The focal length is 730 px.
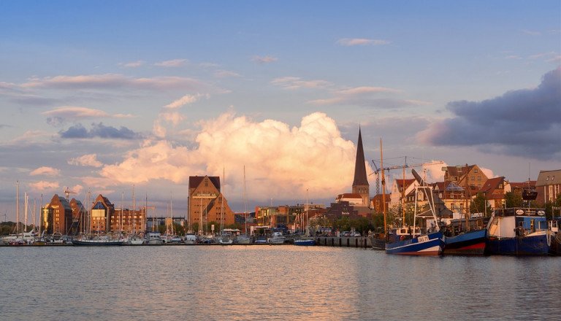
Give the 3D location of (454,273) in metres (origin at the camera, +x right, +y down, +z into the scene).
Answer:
(18.92, 12.26, 79.06)

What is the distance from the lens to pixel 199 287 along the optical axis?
68562mm

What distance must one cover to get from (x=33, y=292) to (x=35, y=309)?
13.0 m

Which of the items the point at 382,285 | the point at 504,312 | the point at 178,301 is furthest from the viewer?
the point at 382,285

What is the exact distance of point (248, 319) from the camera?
1811 inches

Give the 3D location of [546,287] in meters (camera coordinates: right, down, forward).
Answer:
(22.73, 10.82, 62.16)

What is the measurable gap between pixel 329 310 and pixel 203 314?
863 cm

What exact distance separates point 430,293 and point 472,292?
3646mm

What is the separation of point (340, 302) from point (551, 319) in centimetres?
1597

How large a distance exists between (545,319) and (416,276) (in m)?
31.5

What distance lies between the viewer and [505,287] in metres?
63.0

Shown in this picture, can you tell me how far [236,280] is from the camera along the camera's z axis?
3004 inches

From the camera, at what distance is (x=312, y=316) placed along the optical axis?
154ft

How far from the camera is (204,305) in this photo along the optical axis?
5369cm

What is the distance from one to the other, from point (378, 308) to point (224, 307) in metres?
11.0

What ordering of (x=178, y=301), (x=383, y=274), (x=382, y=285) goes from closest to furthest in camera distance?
(x=178, y=301) < (x=382, y=285) < (x=383, y=274)

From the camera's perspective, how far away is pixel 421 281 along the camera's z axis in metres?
70.2

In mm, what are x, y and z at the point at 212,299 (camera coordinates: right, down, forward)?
(-5409, 11020, 57656)

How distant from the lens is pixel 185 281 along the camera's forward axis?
75.6m

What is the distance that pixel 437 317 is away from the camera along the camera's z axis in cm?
4572

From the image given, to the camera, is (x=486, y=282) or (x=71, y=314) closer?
(x=71, y=314)

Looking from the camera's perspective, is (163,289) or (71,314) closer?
(71,314)
